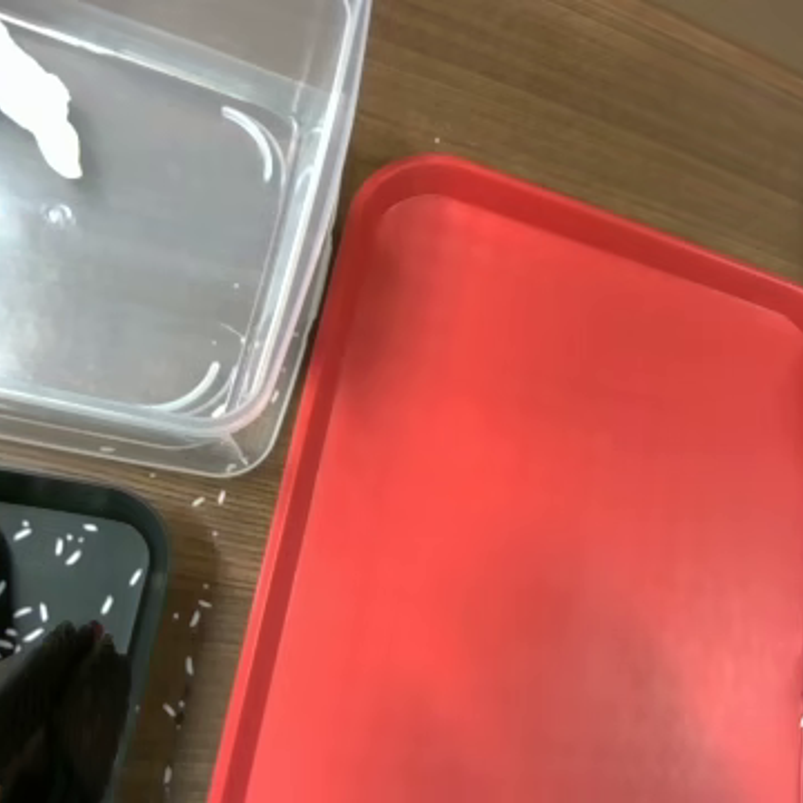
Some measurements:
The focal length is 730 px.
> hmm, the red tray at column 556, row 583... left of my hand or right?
Right, no doubt.
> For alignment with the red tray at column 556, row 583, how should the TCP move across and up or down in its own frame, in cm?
Go 4.0 centimeters right and 15.3 centimeters down.
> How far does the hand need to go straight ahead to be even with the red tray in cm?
Looks like 19.9 centimeters.
